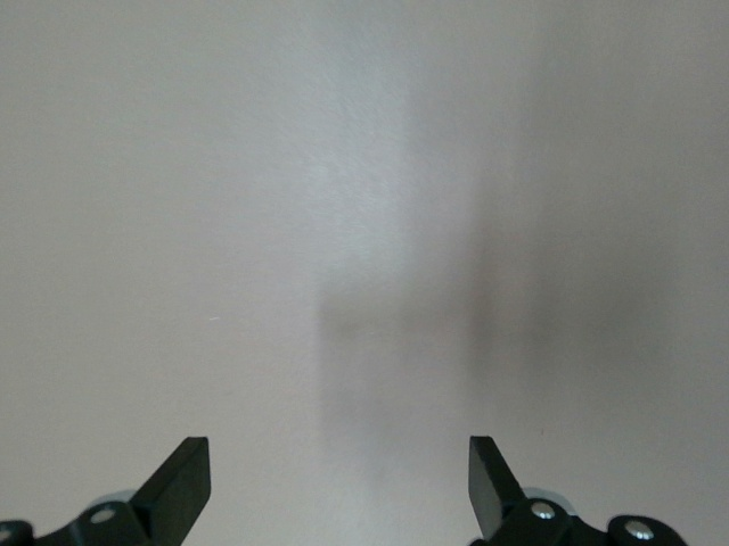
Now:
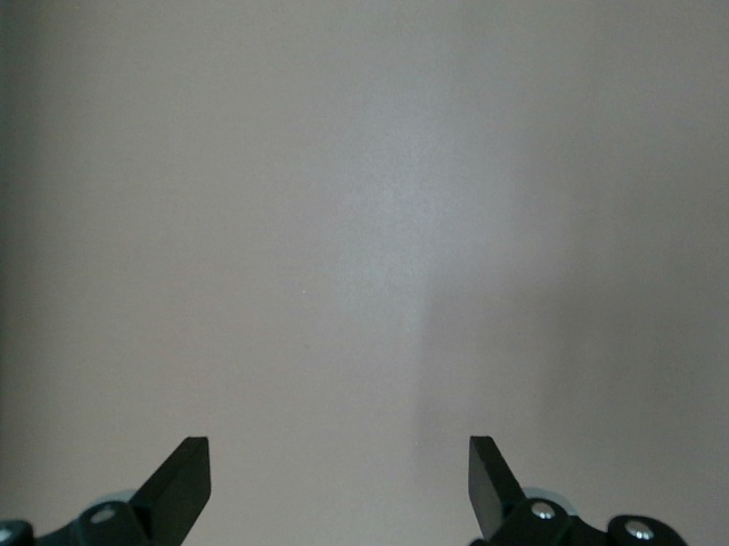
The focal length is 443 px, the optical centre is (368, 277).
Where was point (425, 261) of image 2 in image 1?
[381, 266]
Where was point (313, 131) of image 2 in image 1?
[200, 86]
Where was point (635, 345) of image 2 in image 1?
[675, 359]
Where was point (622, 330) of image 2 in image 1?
[657, 340]
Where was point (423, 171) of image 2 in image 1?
[367, 135]
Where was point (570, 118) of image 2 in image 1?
[575, 43]
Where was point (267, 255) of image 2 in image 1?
[156, 274]
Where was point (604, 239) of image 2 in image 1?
[629, 217]
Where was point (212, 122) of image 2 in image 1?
[45, 81]
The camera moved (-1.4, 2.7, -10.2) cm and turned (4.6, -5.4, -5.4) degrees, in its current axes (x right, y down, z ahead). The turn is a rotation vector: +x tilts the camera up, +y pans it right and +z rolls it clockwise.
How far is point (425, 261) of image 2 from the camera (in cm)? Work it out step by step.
Same point in image 1: (381, 266)
Lens distortion: small
With the camera's turn undone = (381, 266) rotated by (-4.6, 5.4, 5.4) degrees = (422, 305)
Disparity in y = 305 − 261 = 44 px
Pixels from centre = 305 − 277 = 28 px
Depth = (focal length × move down − pixels from centre × move ahead) ÷ disparity = (443 × 2.7 − 28 × (-10.2)) ÷ 44 = (1196.1 − (-285.6)) ÷ 44 = 1481.7 ÷ 44 = 33.7 cm
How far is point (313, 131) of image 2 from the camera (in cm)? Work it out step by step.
Same point in image 1: (200, 86)
Lens distortion: small
With the camera's turn undone = (200, 86) rotated by (-4.6, 5.4, 5.4) degrees = (266, 119)
Disparity in x = 266 − 313 = -47 px
Pixels from centre = 266 − 368 = -102 px
Depth = (focal length × move right − pixels from centre × move ahead) ÷ disparity = (443 × (-1.4) − (-102) × (-10.2)) ÷ (-47) = (-620.2 − 1040.4) ÷ (-47) = -1660.6 ÷ (-47) = 35.3 cm
